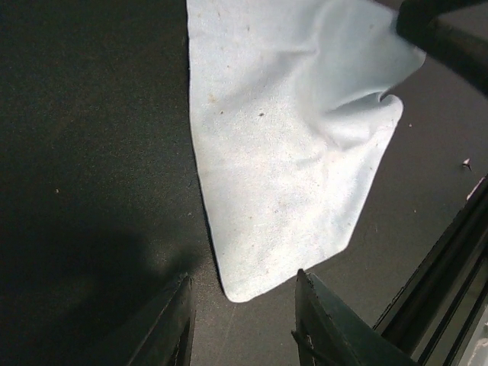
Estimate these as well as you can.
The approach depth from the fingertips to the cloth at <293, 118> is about 0.072 metres.
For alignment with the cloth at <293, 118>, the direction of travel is right.
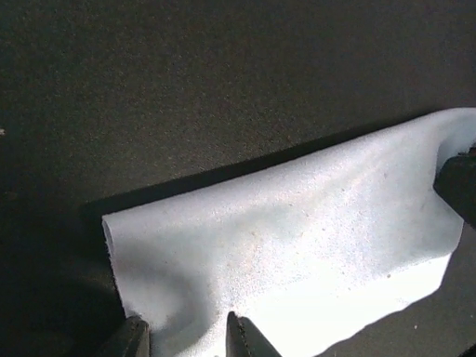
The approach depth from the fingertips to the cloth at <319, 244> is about 0.028 metres.
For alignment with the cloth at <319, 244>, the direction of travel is right.
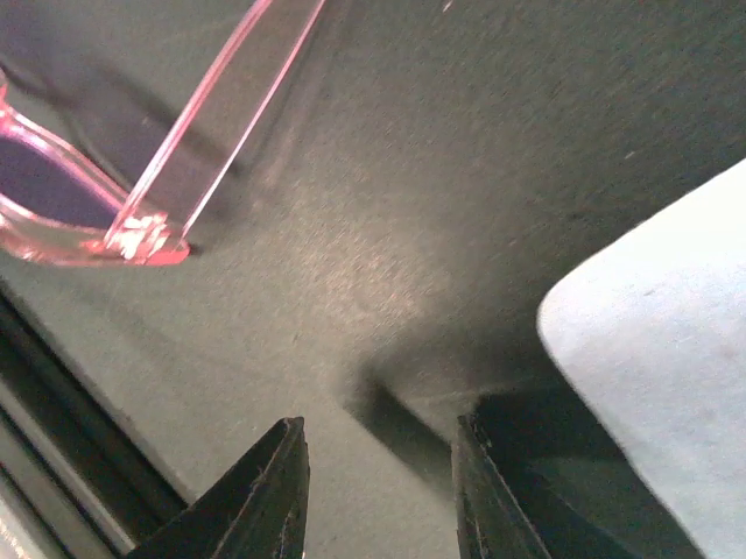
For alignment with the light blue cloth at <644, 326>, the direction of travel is right.
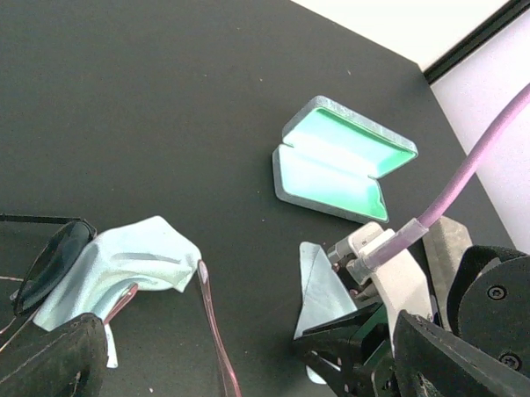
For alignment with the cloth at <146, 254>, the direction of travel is left.
